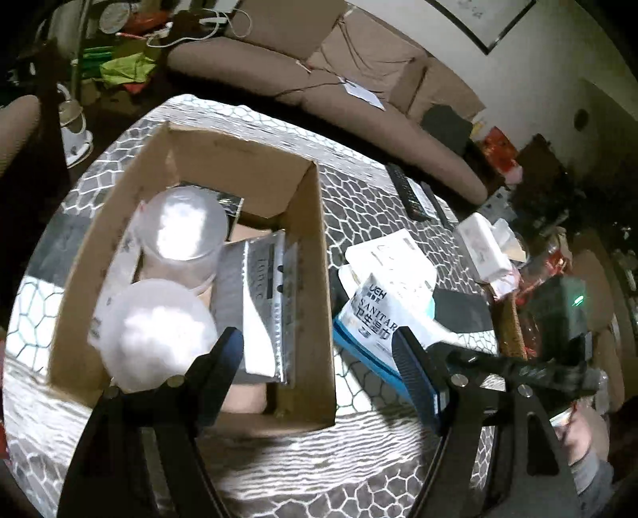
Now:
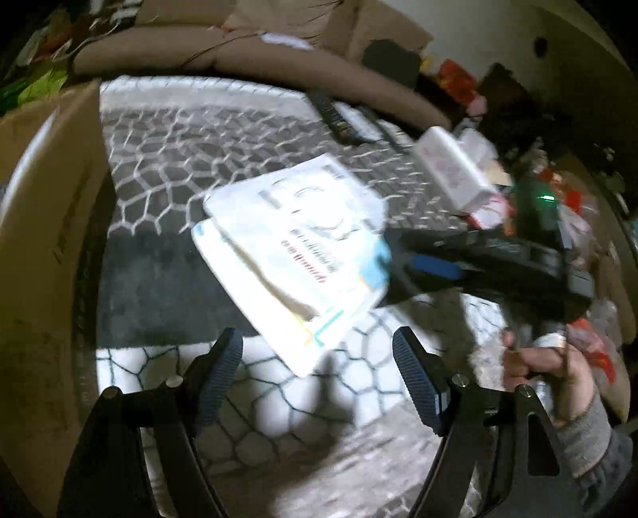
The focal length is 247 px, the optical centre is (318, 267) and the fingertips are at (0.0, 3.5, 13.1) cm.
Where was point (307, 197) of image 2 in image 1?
[396, 259]
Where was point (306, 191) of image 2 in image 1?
[395, 256]
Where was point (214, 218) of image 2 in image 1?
[349, 264]
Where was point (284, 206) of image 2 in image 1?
[384, 265]
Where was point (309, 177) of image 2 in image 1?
[396, 245]
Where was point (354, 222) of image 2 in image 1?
[420, 281]
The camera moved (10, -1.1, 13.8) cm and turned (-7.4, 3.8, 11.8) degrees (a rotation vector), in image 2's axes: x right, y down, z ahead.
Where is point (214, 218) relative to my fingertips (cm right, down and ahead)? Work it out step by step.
In image 1: (349, 264)
Lens distortion: too large to triangulate
Estimated depth: about 18.5 cm
Right of the camera: about -8.4 cm
Down from the camera: about -4.0 cm
Offset = (right, down, depth) - fingertips = (-8.4, -4.0, 18.5) - (0.0, 3.5, 13.1) = (-8.4, -7.5, 5.4) cm
Is that point where the fingertips would close? no
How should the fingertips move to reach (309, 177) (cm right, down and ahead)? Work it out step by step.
In image 1: (396, 245)
Lens distortion: too large to triangulate
Estimated depth: about 26.0 cm
Right of the camera: about -1.0 cm
Down from the camera: about -10.0 cm
Offset = (right, down, depth) - fingertips = (-1.0, -10.0, 26.0) - (0.0, 3.5, 13.1) = (-1.0, -13.5, 12.9) cm
Is that point where the fingertips would close? no
